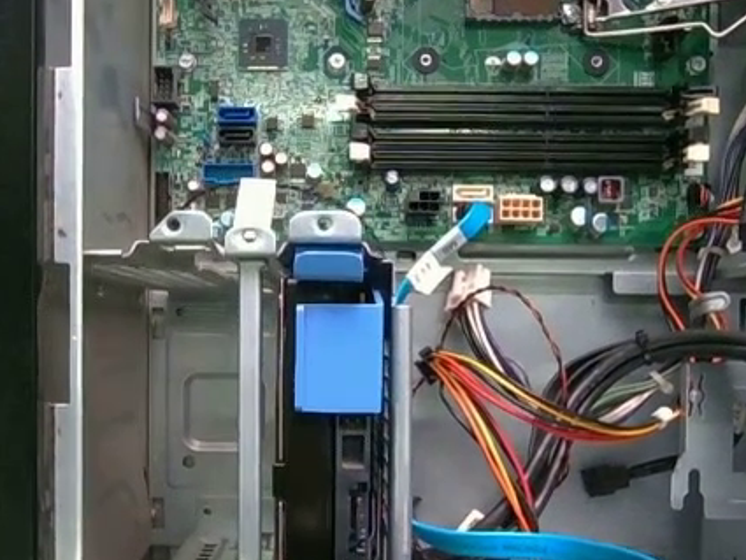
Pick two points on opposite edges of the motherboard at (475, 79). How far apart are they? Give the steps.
True size ≈ 24.2 cm
Opposite edges: (155, 79), (710, 79)
Size in the image = 710 − 155 = 555 px
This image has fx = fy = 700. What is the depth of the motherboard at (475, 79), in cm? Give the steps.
Distance from the camera = focal length × true size ÷ size in the image = 700 × 24.2 ÷ 555 = 30.5 cm
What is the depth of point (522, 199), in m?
0.294
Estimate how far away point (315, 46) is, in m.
0.303
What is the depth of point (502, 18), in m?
0.299
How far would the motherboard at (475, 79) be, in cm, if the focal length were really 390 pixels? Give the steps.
Distance from the camera = focal length × true size ÷ size in the image = 390 × 24.2 ÷ 555 = 17.0 cm
